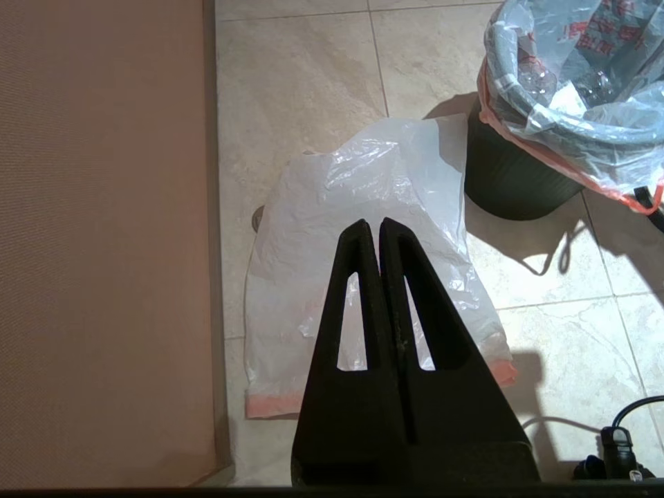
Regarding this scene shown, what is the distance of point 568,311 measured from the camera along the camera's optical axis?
2.257 feet

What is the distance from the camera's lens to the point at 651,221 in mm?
740

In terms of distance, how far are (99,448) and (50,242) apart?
14.5 centimetres

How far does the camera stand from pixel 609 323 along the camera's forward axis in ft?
2.239

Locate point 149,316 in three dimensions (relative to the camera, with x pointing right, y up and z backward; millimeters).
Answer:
(-162, -59, -397)

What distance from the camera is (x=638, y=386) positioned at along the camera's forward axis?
65.2 cm

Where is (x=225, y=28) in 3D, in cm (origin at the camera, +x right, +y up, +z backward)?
(-20.4, 42.0, -86.4)

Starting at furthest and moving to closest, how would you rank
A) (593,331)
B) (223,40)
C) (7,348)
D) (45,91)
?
1. (223,40)
2. (593,331)
3. (45,91)
4. (7,348)

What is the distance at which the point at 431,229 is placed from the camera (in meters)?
0.499

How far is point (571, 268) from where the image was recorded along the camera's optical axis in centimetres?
71.1

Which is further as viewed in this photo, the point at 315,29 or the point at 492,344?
the point at 315,29

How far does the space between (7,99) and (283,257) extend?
362mm

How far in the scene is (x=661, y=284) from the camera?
70.4 cm

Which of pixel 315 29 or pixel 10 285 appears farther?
pixel 315 29

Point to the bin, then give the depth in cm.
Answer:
(508, 187), 65.4 cm

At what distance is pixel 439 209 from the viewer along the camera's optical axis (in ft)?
1.929

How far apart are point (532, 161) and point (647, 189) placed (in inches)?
5.03

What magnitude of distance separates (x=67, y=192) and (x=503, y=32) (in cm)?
46.4
